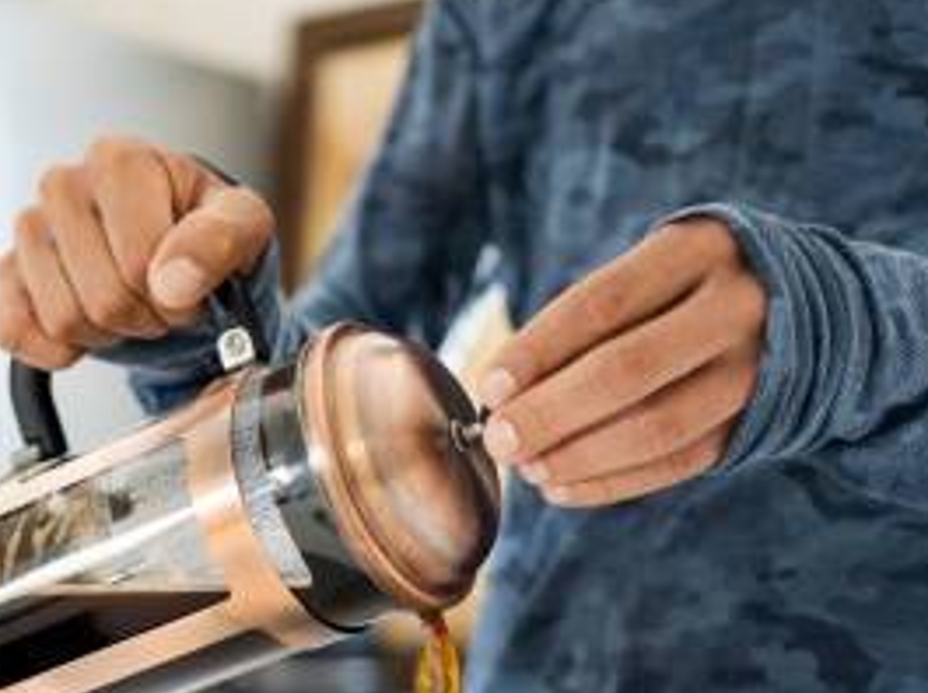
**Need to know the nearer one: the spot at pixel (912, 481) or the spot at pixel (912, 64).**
The spot at pixel (912, 481).

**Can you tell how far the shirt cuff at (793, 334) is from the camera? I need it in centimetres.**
94.5 cm.

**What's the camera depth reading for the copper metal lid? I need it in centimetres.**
96.3 cm.

